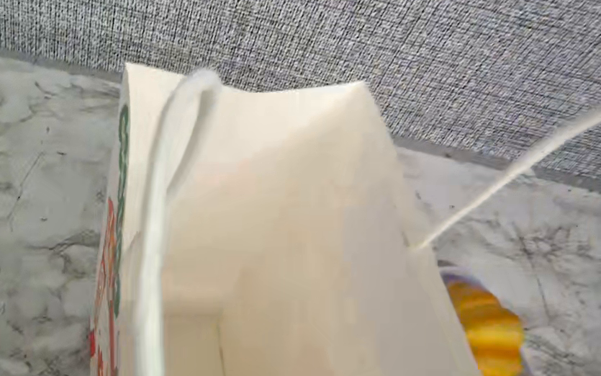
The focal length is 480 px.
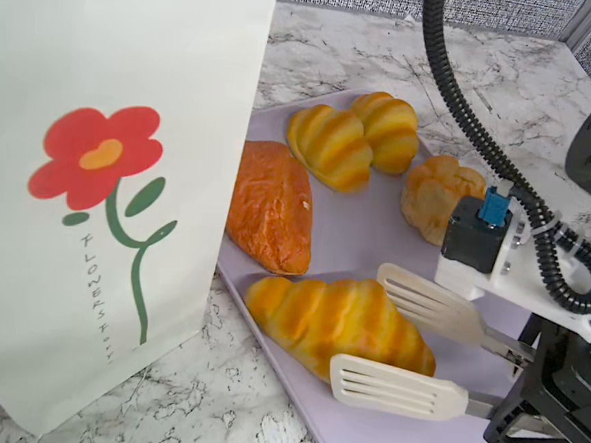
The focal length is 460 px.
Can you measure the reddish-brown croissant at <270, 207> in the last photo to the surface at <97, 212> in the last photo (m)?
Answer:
0.199
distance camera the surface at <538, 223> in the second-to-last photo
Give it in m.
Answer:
0.653
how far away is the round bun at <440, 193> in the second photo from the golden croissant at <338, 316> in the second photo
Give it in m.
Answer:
0.166
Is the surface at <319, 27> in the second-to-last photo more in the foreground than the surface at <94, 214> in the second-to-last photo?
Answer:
no
